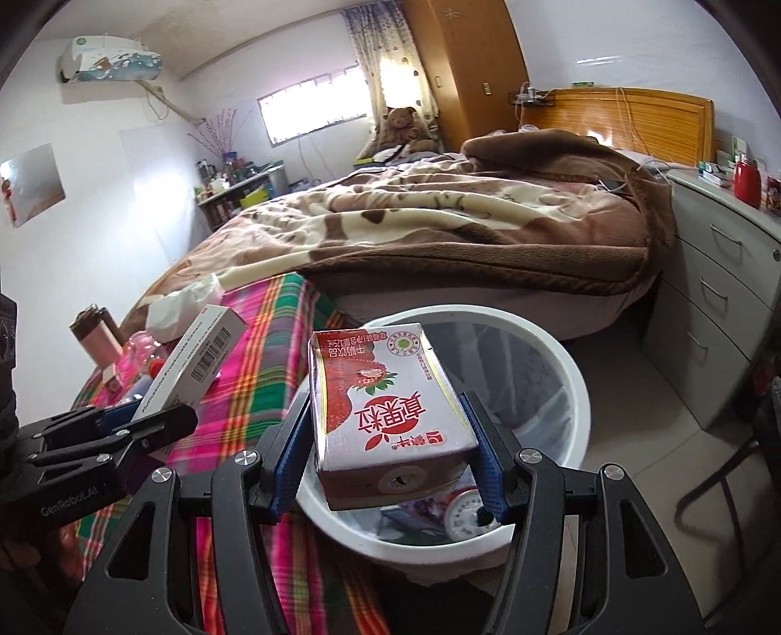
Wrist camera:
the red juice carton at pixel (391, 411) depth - 9.9 centimetres
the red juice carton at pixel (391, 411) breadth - 5.0 centimetres
